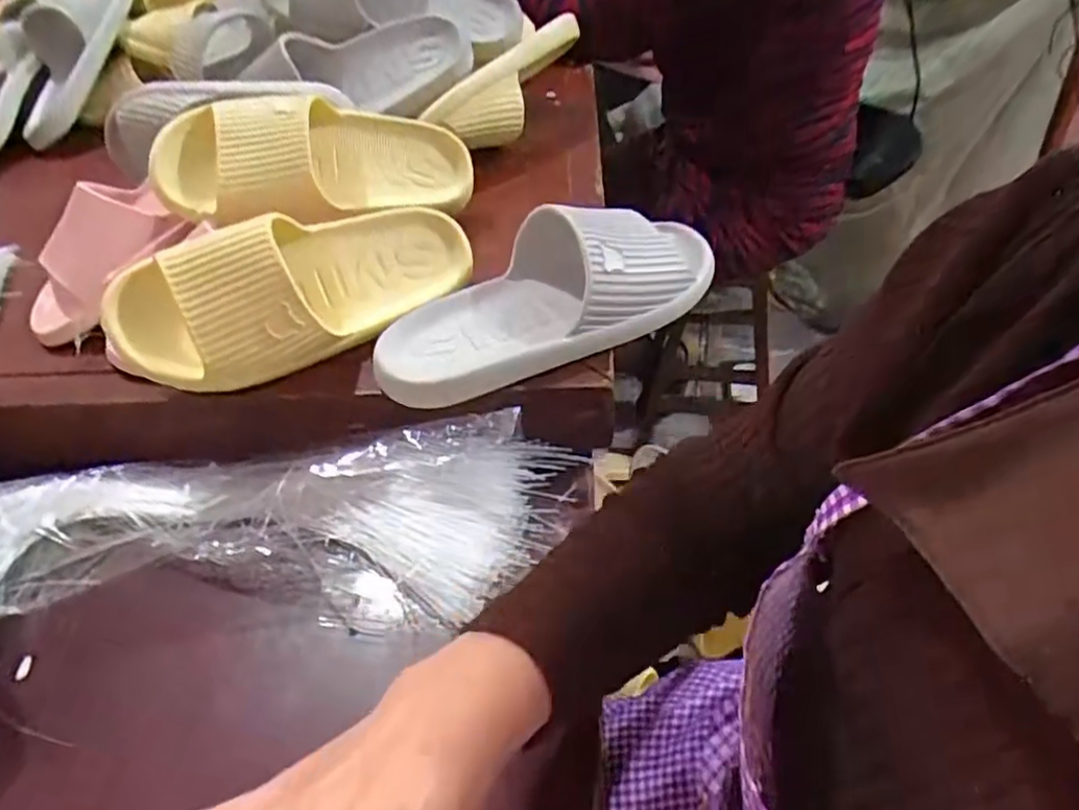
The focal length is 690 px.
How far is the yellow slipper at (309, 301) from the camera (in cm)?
48.2
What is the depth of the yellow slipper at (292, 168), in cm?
55.8
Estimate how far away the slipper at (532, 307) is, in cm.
49.8
